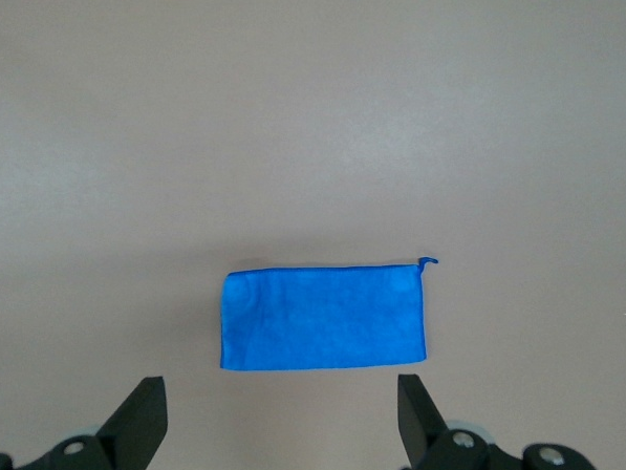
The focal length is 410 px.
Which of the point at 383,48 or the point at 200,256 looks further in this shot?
the point at 200,256

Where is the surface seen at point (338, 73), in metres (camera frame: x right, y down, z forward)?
(0.034, -0.216, 0.544)

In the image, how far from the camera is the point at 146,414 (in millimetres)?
131

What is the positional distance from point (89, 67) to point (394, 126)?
1.418ft

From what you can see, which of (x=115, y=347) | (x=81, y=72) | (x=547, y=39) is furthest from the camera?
(x=115, y=347)

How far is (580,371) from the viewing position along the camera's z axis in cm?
57.4

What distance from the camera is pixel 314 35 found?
1.770 ft

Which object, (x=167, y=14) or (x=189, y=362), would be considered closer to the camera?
(x=167, y=14)

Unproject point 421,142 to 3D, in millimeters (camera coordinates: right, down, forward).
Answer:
(146, -125, 549)

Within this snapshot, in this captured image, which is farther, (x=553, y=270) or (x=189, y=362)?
(x=189, y=362)

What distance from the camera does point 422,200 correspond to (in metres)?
0.559

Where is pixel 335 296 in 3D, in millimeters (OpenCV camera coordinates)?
(31, 87, 580)

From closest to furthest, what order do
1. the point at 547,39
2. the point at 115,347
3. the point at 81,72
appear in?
the point at 547,39 → the point at 81,72 → the point at 115,347

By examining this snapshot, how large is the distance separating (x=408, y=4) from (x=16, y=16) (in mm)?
539

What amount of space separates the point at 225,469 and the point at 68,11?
706 millimetres

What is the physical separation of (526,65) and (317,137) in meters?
0.290

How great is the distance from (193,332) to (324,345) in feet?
0.639

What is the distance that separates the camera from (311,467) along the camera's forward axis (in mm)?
614

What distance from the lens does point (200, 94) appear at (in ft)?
1.827

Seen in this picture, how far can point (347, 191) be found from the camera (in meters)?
0.562

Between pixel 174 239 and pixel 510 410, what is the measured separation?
1.791 feet

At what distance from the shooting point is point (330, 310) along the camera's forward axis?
582mm

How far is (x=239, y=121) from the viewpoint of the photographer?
0.558 meters
